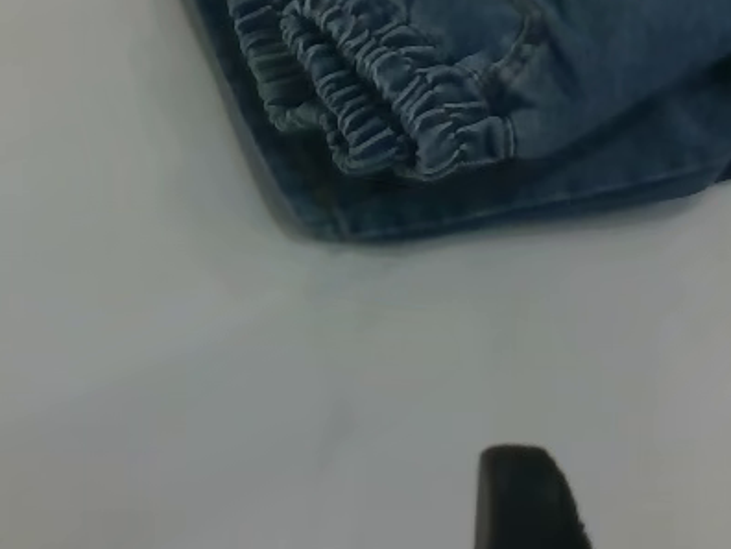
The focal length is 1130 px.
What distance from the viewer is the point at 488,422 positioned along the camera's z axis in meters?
0.448

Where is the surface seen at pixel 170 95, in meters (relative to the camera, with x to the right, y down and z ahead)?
(-0.087, -0.081, 0.504)

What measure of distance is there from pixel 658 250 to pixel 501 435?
4.59 inches

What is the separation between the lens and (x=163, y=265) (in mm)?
464

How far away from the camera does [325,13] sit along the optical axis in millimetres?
436

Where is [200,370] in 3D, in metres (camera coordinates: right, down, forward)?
(-0.065, 0.038, 0.443)

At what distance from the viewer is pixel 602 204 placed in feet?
1.624

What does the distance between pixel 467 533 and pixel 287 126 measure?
0.174m

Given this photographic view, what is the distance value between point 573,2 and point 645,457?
19.5 cm

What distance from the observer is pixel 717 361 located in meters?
0.477

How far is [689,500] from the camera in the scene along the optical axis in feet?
1.461

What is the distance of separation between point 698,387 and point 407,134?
0.161 meters

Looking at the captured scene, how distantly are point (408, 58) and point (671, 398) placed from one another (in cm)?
17.3

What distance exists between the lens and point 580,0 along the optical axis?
0.495m

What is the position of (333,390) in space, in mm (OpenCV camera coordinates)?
(-13, 46, 446)

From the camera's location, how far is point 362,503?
0.426 meters

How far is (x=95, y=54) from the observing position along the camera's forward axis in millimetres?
510
